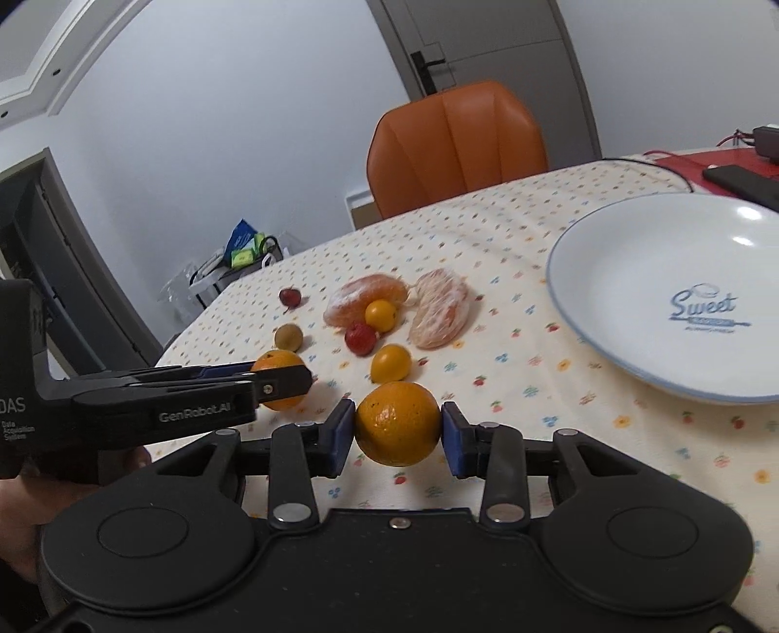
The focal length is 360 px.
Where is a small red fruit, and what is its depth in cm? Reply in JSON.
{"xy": [361, 337], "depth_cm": 26.7}
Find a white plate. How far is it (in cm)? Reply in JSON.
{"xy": [666, 282], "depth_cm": 19.4}
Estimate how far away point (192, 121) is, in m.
1.636
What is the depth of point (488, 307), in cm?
26.1
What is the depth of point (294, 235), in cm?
202.9
